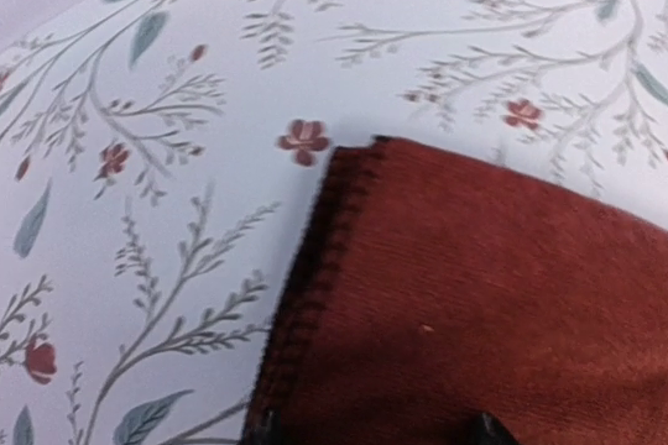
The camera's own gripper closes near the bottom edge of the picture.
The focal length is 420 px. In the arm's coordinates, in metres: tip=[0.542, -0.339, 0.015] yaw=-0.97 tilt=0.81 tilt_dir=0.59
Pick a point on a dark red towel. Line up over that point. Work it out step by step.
Dark red towel: pixel (460, 287)
Spot straight below the gripper: (377, 435)
Error right in the image ≈ 0.021 m
Error up in the image ≈ 0.038 m
Image right, in the arm's axes = (cos(yaw), sin(yaw)) = (cos(-0.97), sin(-0.97)) = (0.565, -0.825)
Image up, in the arm's axes = (-sin(yaw), cos(yaw)) = (0.825, 0.565)
Move = error right · image right + error up · image up = 0.021 · (0.565, -0.825) + 0.038 · (0.825, 0.565) = (0.043, 0.004) m
Target = tip + move = (0.542, -0.339) + (0.043, 0.004) = (0.585, -0.335) m
Length of the move = √(0.043² + 0.004²) = 0.043 m
Lined up before moving (within 0.02 m)? 0.043 ≥ 0.02, so no
